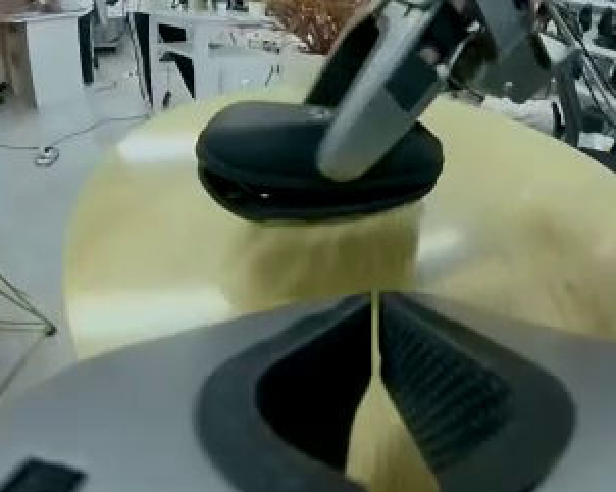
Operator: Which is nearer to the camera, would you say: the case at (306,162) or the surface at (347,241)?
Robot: case at (306,162)
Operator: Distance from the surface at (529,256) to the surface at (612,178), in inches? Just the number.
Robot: 10.2
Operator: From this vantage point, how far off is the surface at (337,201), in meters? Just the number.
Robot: 0.168
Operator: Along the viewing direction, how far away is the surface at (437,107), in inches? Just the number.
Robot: 17.4
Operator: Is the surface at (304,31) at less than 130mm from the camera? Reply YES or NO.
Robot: NO
